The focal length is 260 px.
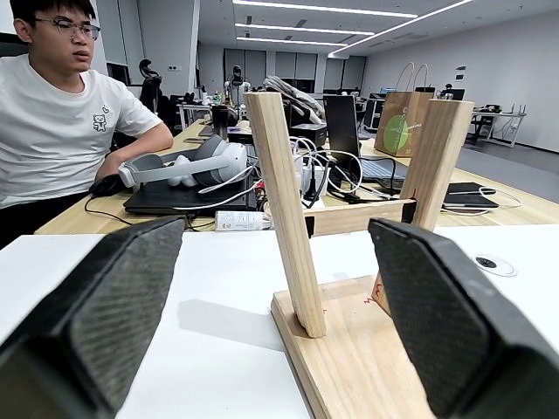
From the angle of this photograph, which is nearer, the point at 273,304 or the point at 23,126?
the point at 273,304

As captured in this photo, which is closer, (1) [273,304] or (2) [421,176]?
(2) [421,176]

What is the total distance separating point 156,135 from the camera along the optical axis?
39.96 inches

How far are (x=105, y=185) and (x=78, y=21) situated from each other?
43.3 centimetres

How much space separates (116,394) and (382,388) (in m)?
0.215

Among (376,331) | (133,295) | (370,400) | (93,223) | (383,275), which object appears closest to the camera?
(133,295)

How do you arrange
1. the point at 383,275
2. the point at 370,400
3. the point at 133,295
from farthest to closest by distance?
the point at 370,400, the point at 383,275, the point at 133,295

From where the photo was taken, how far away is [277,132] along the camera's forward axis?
186 millimetres

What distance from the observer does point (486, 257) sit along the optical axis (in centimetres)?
45.6

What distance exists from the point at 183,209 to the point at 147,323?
51.3cm

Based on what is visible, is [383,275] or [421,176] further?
[421,176]

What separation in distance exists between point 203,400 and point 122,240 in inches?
8.58

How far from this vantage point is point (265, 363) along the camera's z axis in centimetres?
25.7

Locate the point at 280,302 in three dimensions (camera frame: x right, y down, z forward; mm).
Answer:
(3, 97, 298)

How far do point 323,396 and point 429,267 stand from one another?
191mm

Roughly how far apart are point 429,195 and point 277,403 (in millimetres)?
221

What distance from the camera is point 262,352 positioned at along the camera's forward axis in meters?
0.268

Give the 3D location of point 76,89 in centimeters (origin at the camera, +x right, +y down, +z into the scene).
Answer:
(-60.9, -38.3, 80.0)

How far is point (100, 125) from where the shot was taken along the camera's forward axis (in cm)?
88.3

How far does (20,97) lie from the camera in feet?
2.373

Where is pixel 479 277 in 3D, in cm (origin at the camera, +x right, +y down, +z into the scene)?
(4.3, 1.3, 5.7)

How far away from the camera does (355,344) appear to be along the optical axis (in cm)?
25.1

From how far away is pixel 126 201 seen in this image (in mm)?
579
